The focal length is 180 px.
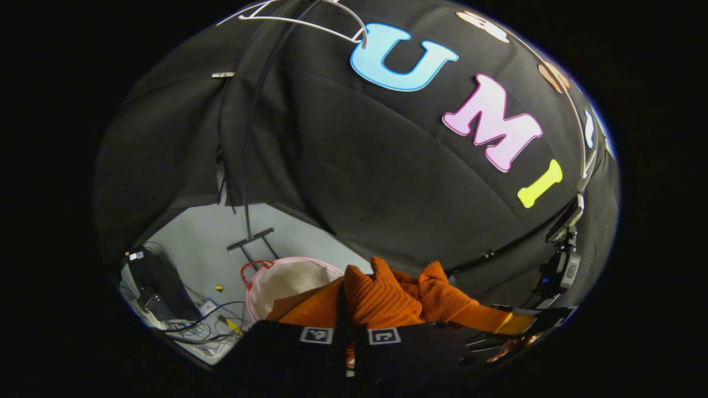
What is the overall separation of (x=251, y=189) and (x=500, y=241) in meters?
1.30

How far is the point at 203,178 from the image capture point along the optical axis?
749mm

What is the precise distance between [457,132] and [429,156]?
0.459 feet

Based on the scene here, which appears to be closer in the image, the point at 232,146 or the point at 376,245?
the point at 232,146

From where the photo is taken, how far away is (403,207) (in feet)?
2.35

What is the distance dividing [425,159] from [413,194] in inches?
6.80

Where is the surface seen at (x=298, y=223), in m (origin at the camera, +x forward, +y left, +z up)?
(1.071, 0.349, -0.155)

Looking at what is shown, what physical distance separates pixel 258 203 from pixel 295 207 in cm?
24.4

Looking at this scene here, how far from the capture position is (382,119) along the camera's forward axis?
0.51 meters

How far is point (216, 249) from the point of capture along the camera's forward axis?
726 mm

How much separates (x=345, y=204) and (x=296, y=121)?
471mm

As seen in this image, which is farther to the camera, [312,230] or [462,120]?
[312,230]

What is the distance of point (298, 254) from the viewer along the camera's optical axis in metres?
0.93

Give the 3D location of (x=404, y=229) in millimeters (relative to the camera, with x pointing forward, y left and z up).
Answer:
(797, -239, -148)

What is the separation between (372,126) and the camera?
53.5 cm

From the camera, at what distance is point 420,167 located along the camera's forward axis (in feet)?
1.90

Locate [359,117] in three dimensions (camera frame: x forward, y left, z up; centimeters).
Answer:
(52.7, -1.8, 31.6)

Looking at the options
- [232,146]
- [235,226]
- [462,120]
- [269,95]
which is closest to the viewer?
[462,120]

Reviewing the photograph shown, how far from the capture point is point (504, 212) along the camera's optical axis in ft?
1.65

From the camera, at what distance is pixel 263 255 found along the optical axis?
2.719ft

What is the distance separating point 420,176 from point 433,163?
2.95 inches

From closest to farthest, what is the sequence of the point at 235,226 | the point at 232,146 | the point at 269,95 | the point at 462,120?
the point at 462,120
the point at 269,95
the point at 232,146
the point at 235,226

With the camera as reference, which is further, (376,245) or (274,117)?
(376,245)
